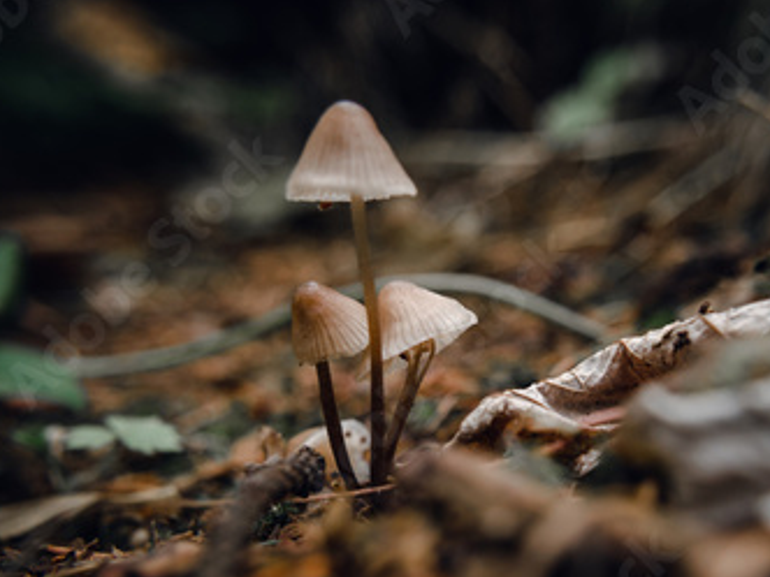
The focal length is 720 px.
### What is the distance between the cluster of mushrooms seen at (383, 311) and the decaying plant debris seen at (673, 351), measured point to point in inches?
It's about 1.9 in.

### How far off is the cluster of mushrooms seen at (383, 311) from whoever took this picture in inches?
Roughly 4.9 in from the viewpoint.

### Could you estimate how far the mushroom stem seen at (374, 341) is from the camera in inches?
Roughly 4.8 in from the viewpoint.

### Please determine how far apart the point at (689, 436) and the mushroom stem seen at (374, 341) are. (in inches)
It comes to 2.4 in.

### Say which is more distant from the camera: the point at (325, 316) or the point at (689, 436).
The point at (325, 316), by depth.

### How far away does the decaying plant debris seen at (673, 351) sit from the point where this was shot in inches?
The depth is 4.4 in.

### How much distance lies between the point at (574, 462) and the point at (325, 316), point to point in inches?
They're about 1.9 in apart.

